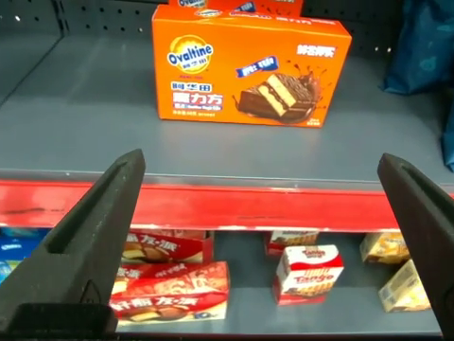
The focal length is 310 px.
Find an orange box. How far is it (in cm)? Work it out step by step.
Location: (248, 65)
Opposite edges: (155, 61), (340, 72)
Span in the image = sqrt((340 - 155)^2 + (72 - 61)^2) = 185 px
Real span ≈ 17.3 cm
Depth = focal length * real span / span in the image = 310 * 17.3 / 185 = 29.0 cm
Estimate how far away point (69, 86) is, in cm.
36.1
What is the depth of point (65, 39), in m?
0.453
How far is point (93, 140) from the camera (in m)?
0.294
